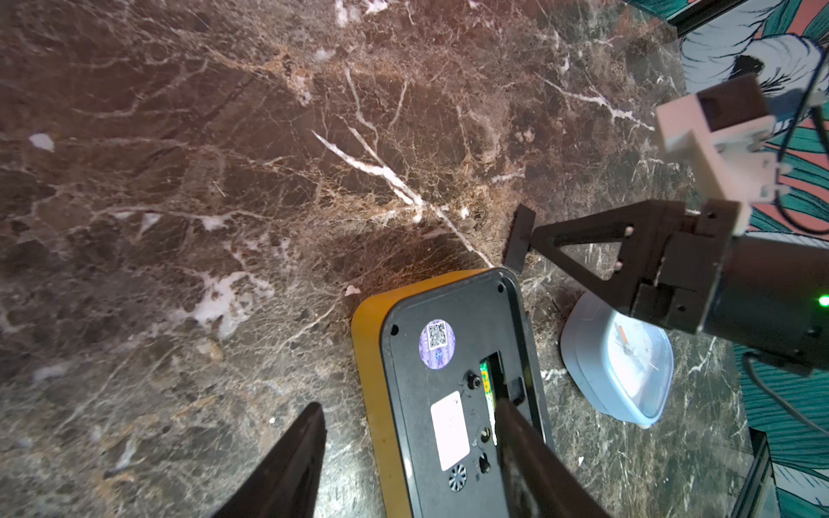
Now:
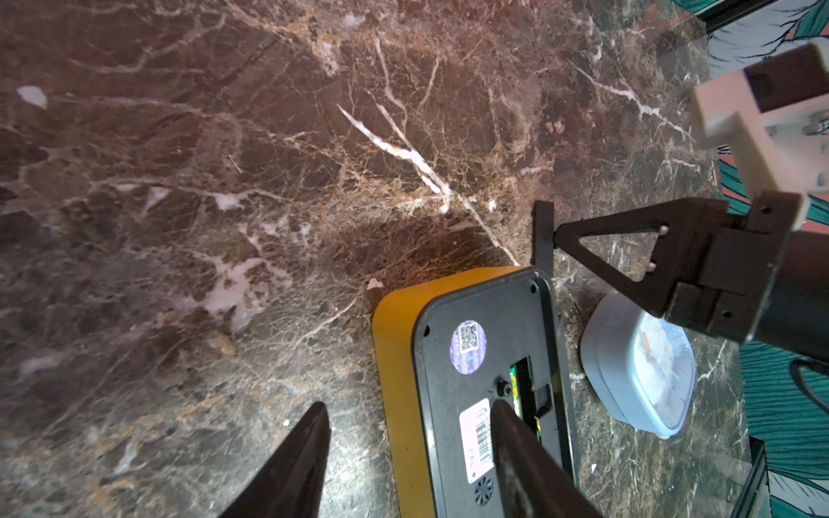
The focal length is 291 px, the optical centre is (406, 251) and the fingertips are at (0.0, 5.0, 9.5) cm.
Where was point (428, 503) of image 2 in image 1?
[403, 490]
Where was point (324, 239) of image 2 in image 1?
[303, 252]
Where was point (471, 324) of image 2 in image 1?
[439, 323]
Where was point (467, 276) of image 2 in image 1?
[438, 279]
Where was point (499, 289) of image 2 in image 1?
[465, 289]
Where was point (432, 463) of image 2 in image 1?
[404, 452]
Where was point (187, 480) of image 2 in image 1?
[182, 474]
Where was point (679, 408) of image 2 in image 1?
[658, 398]
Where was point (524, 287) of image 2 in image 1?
[491, 287]
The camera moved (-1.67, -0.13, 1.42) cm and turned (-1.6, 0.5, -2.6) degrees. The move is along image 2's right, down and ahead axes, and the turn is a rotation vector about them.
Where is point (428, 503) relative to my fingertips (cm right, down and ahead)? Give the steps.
In image 1: (403, 490)
Lens distortion: small
Corrected for the turn = (403, 490) rotated by (1.6, -0.5, 2.6) degrees = (390, 476)
Disparity in x = 390 − 428 = -38 px
Pixels from centre = 390 − 406 = -16 px
Depth = (focal length × move right − pixels from centre × move ahead) ÷ disparity = (291 × (-1.67) − (-16) × 1.42) ÷ (-38) = (-485.97 − (-22.72)) ÷ (-38) = -463.25 ÷ (-38) = 12.2 cm
Right of the camera ≈ 0.9 cm
Down from the camera ≈ 9.9 cm
From the fingertips = (right, down, depth) − fingertips = (0.9, 9.9, 12.2) − (0.0, 5.0, 9.5) = (0.9, 4.9, 2.7) cm
Between the fingers? no
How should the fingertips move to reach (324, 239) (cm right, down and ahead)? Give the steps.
In image 1: (303, 252)
Lens distortion: small
Corrected for the turn = (303, 252) rotated by (1.6, -0.5, 2.6) degrees = (300, 239)
Disparity in x = 300 − 324 = -24 px
Pixels from centre = 300 − 406 = -106 px
Depth = (focal length × move right − pixels from centre × move ahead) ÷ disparity = (291 × (-1.67) − (-106) × 1.42) ÷ (-24) = (-485.97 − (-150.52)) ÷ (-24) = -335.45 ÷ (-24) = 14.0 cm
Right of the camera = (x − centre x) × depth ÷ focal length = (324 − 406) × 14.0 ÷ 291 = -3.9 cm
Down from the camera = (y − centre y) × depth ÷ focal length = (239 − 251) × 14.0 ÷ 291 = -0.6 cm
From the fingertips = (right, down, depth) − fingertips = (-3.9, -0.6, 14.0) − (0.0, 5.0, 9.5) = (-3.9, -5.6, 4.5) cm
Between the fingers? no
